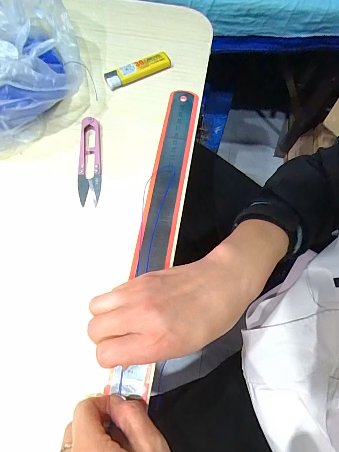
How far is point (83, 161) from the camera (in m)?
0.29
